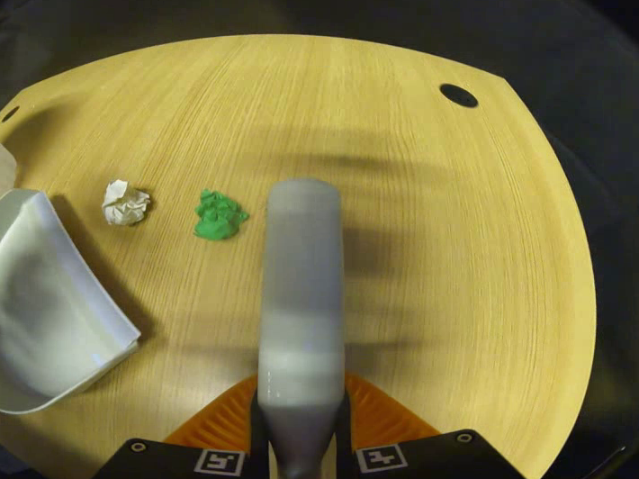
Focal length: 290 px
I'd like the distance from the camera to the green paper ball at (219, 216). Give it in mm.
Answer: About 185 millimeters from the camera.
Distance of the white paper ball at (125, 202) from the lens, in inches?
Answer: The white paper ball at (125, 202) sits about 7 inches away.
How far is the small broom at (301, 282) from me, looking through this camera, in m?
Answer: It's about 0.12 meters away.
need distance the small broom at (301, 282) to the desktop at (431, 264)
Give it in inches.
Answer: Roughly 5 inches in a straight line.
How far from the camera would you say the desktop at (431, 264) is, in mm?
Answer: Maybe 183 millimeters.
